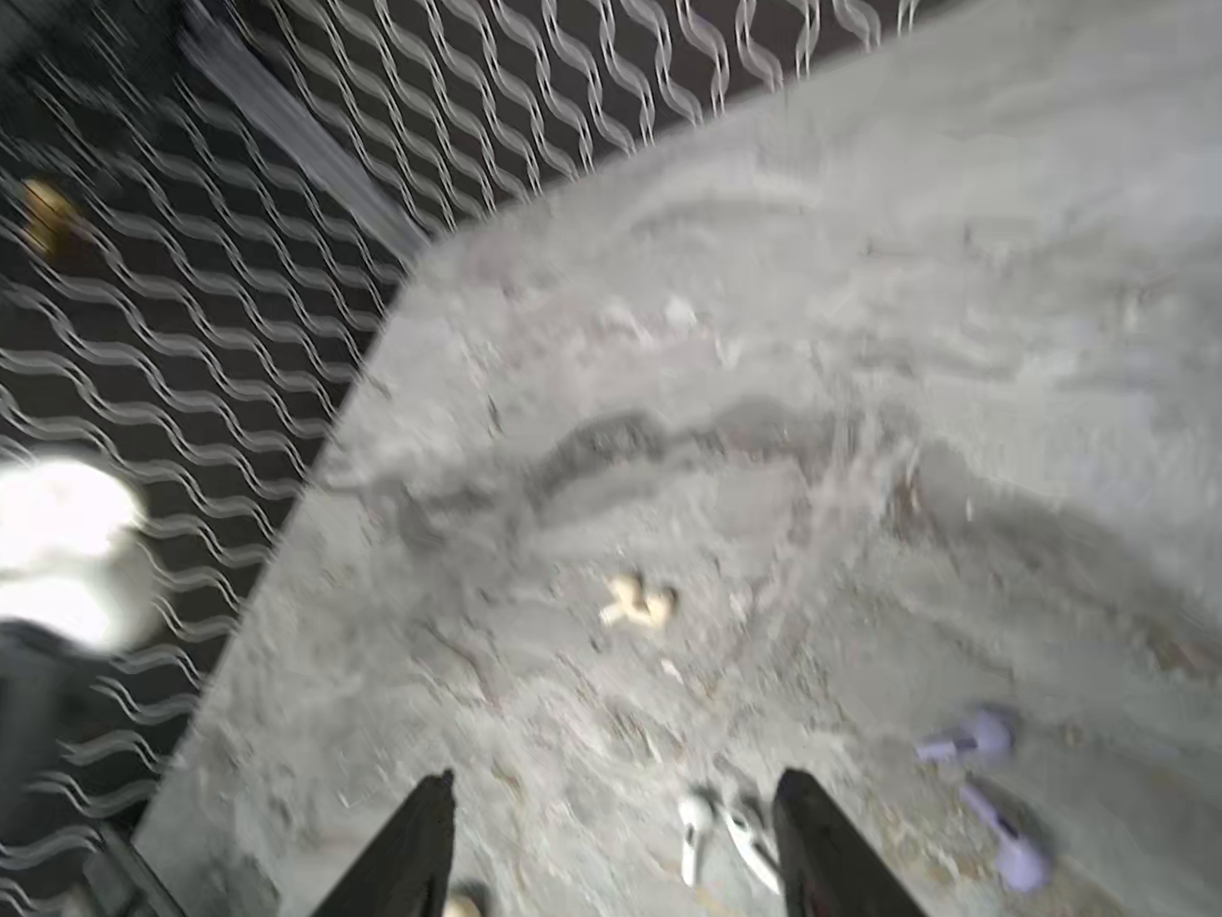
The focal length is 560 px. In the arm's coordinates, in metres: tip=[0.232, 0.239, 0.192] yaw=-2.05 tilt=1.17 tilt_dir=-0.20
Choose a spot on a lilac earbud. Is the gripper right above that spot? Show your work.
Lilac earbud: pixel (1023, 867)
Spot straight below the gripper: (862, 858)
Error right in the image ~ 0.053 m
Error up in the image ~ -0.005 m
Image right, in the arm's axes = (cos(yaw), sin(yaw)) = (cos(-2.05), sin(-2.05)) = (-0.461, -0.887)
Image up, in the arm's axes = (-sin(yaw), cos(yaw)) = (0.887, -0.461)
Move = error right * image right + error up * image up = 0.053 * (-0.461, -0.887) + (-0.005) * (0.887, -0.461) = (-0.029, -0.045) m
New position = tip + move = (0.232, 0.239) + (-0.029, -0.045) = (0.203, 0.194) m
Distance to move = sqrt((-0.029)**2 + (-0.045)**2) = 0.054 m
Lined up (within 0.02 m)? 0.054 >= 0.02, so no
